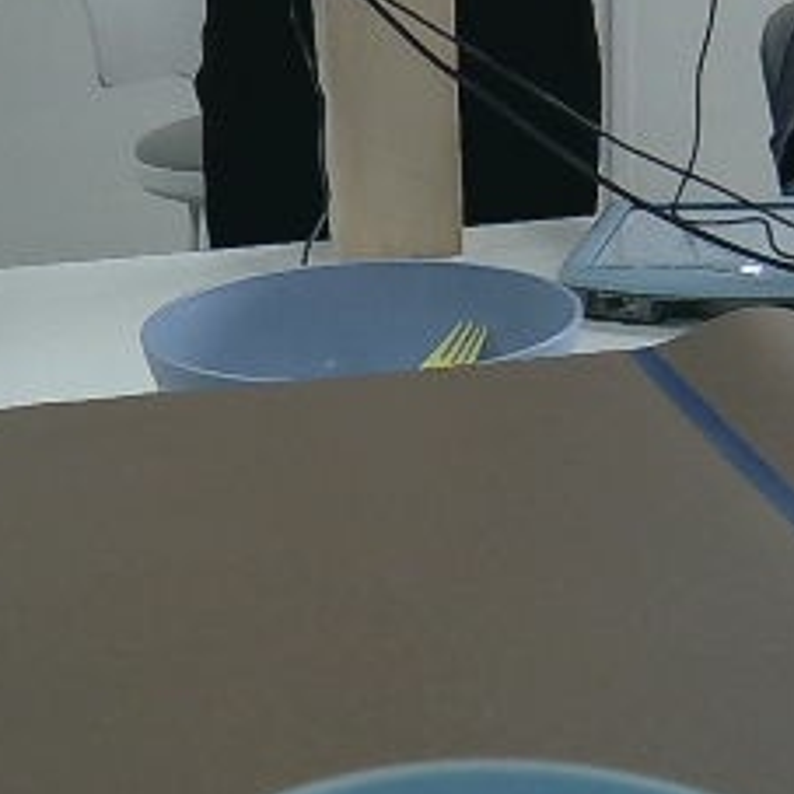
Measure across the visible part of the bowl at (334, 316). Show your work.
Physical size: about 19.7 cm
Opposite edges: (141, 337), (576, 299)
Apparent size = sqrt((576 - 141)^2 + (337 - 299)^2) = 437 px
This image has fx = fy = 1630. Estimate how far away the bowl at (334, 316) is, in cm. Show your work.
Depth = focal length * physical size / apparent size = 1630 * 19.7 / 437 = 73.5 cm
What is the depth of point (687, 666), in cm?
40.4
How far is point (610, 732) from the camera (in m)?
0.377
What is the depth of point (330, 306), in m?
0.803
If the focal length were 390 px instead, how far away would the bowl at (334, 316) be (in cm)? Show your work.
Depth = focal length * physical size / apparent size = 390 * 19.7 / 437 = 17.6 cm
